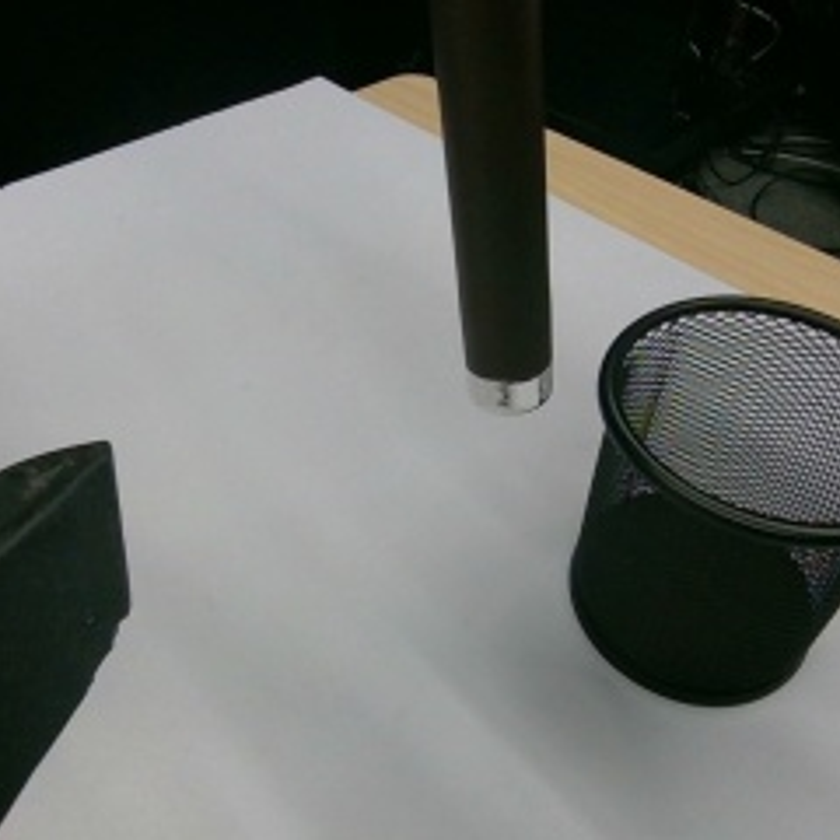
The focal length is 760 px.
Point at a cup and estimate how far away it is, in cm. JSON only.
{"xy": [764, 407], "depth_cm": 23.9}
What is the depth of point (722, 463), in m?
0.250
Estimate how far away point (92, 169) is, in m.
0.483
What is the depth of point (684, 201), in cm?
49.7
